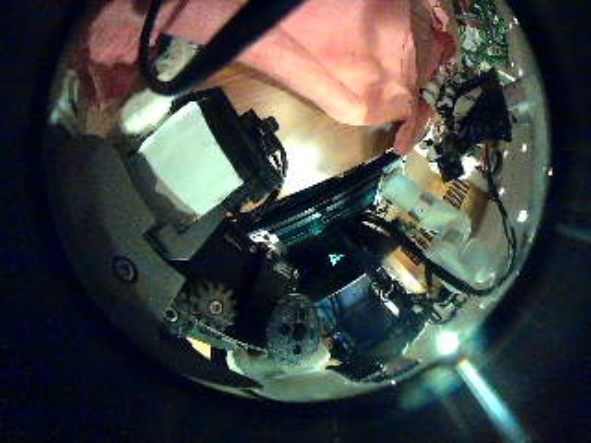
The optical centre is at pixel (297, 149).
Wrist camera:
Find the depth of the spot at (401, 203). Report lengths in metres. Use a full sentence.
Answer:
Seen from the camera, the spot at (401, 203) lies at a depth of 0.332 meters.
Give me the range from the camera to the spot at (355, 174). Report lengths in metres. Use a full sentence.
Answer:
Measured from the camera, the spot at (355, 174) is 0.361 meters away.
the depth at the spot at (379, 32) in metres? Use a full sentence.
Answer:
Judging by eye, the spot at (379, 32) is 0.108 meters from the camera.
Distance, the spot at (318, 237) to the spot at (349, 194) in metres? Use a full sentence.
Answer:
The straight-line distance between the spot at (318, 237) and the spot at (349, 194) is 0.172 meters.
